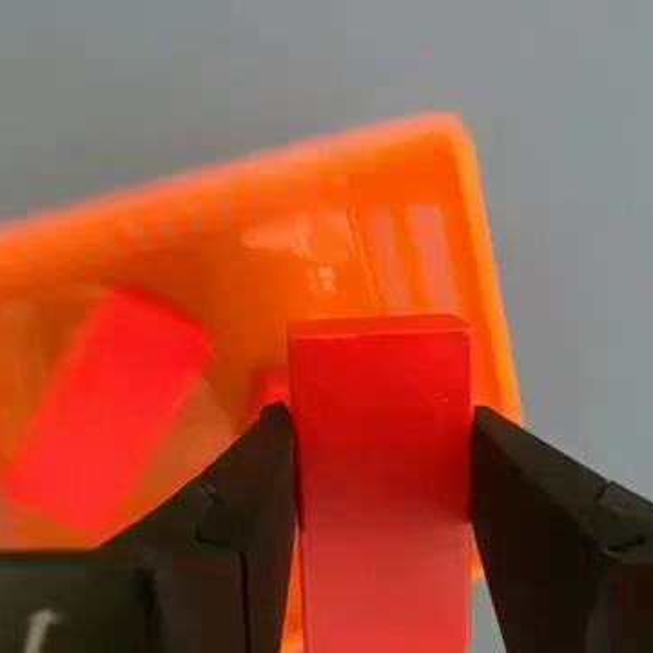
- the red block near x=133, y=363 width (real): 0.031 metres
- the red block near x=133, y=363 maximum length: 0.063 metres
